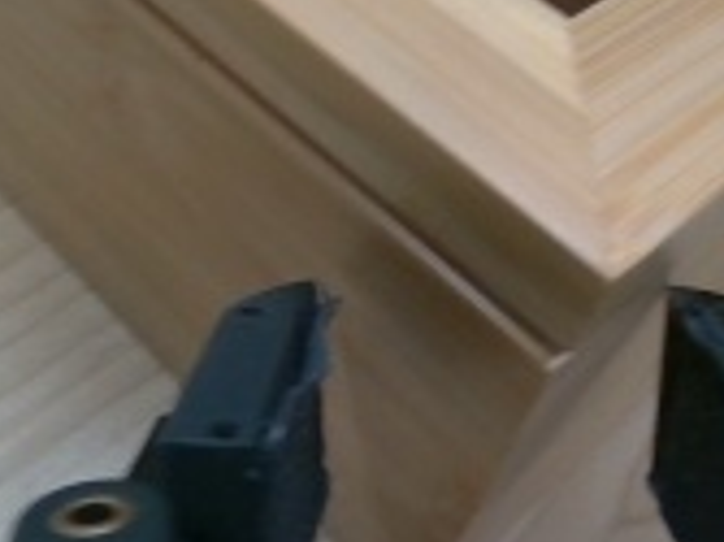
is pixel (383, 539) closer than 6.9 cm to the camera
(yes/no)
No
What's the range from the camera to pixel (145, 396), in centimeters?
16.4 cm
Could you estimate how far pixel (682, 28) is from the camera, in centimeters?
9.1 cm
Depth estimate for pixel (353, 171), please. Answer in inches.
3.9 in
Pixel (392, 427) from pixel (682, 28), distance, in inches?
2.1 in
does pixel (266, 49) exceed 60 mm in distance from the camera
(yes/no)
Yes
